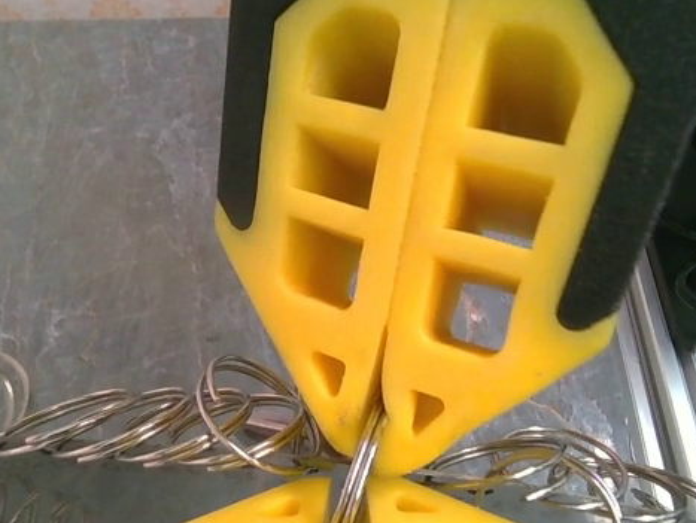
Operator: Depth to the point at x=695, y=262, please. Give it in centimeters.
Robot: approximately 34.7 cm
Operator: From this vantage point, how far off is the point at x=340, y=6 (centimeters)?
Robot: approximately 6.8 cm
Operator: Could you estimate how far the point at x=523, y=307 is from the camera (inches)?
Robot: approximately 2.7 in
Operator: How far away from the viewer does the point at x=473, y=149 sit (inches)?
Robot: approximately 2.6 in
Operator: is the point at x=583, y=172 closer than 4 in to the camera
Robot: yep
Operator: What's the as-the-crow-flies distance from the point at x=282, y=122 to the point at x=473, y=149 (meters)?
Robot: approximately 0.024 m
